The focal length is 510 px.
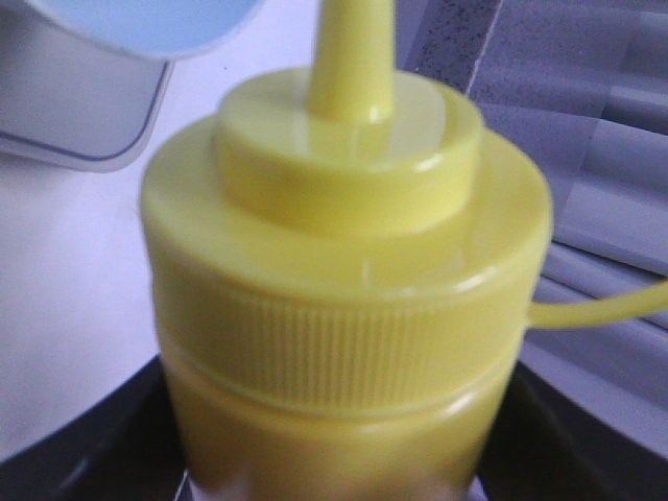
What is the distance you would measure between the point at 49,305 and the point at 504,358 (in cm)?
21.9

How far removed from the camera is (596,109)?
79.7cm

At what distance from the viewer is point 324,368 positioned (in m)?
0.061

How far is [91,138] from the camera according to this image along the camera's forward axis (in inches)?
7.19

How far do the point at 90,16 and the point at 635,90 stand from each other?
0.952 metres

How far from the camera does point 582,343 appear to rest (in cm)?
84.3

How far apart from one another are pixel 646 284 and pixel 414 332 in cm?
87.5

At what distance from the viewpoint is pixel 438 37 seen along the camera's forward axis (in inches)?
12.60

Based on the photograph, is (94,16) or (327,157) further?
(94,16)

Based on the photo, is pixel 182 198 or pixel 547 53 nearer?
pixel 182 198

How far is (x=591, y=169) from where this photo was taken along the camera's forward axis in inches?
34.48

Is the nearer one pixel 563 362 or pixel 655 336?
pixel 655 336

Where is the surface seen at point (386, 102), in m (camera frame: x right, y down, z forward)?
(0.008, -0.019, 0.071)

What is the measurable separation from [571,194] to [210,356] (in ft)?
2.965

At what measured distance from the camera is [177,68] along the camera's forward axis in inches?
9.79

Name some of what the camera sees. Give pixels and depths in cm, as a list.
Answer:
- seasoning bottle (344, 302): 5.7 cm
- cup (158, 22): 10.0 cm

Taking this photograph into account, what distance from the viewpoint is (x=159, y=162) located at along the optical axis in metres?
0.076

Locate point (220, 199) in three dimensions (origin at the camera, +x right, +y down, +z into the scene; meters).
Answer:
(-0.015, -0.005, 0.069)
